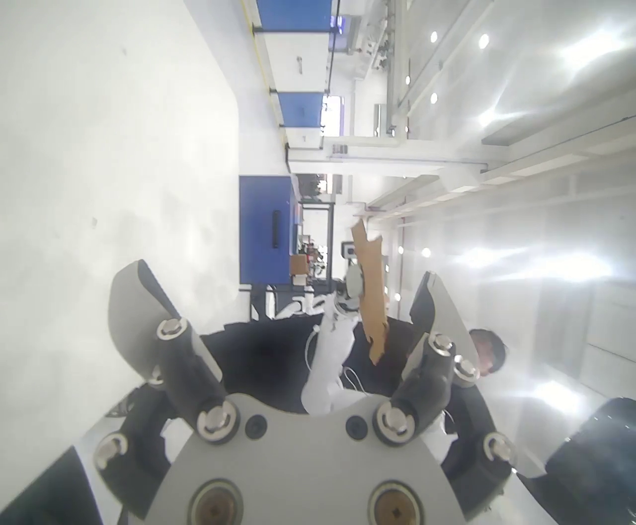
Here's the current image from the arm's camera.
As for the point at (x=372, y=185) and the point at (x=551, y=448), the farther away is the point at (x=372, y=185).
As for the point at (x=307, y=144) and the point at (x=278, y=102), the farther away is the point at (x=307, y=144).
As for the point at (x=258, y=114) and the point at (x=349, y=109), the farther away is the point at (x=349, y=109).
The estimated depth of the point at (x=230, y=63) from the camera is 2.44 meters.
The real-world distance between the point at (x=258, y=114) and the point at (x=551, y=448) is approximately 7.46 meters.
